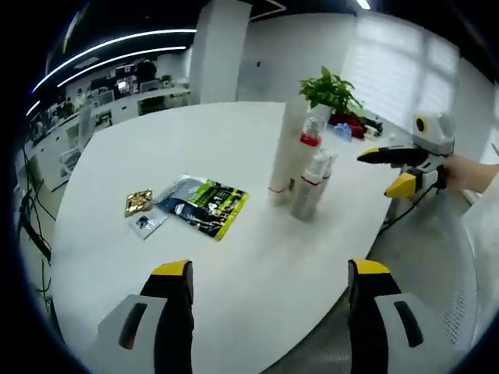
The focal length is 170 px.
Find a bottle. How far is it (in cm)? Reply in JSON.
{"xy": [306, 200], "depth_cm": 26.1}
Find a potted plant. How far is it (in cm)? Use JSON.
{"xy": [328, 93], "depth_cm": 77.3}
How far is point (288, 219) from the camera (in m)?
0.29
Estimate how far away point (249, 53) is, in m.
2.47
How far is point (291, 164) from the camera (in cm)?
27.2
